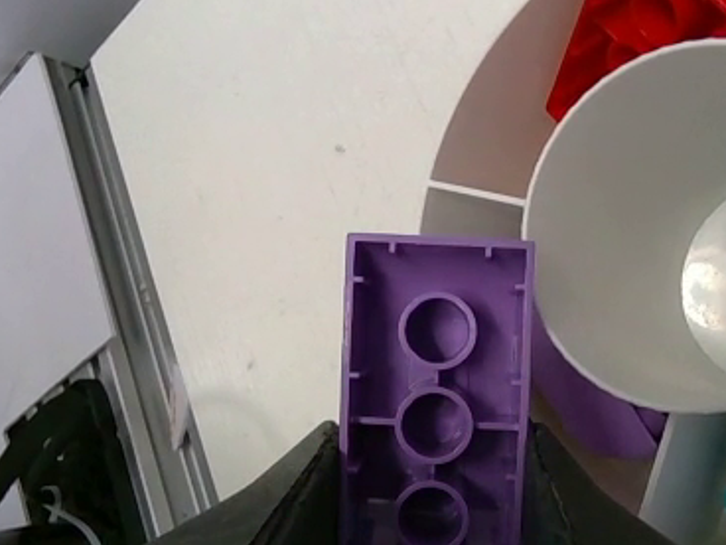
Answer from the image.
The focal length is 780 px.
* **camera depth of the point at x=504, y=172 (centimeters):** 19.8
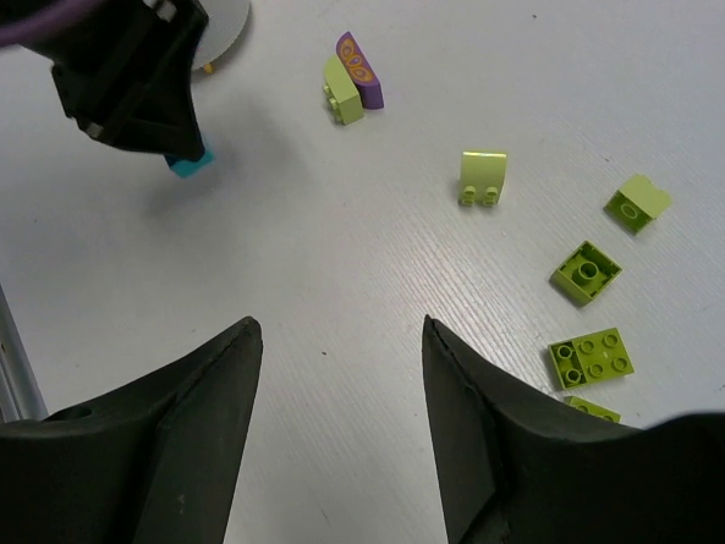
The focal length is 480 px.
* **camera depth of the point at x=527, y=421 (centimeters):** 7.3
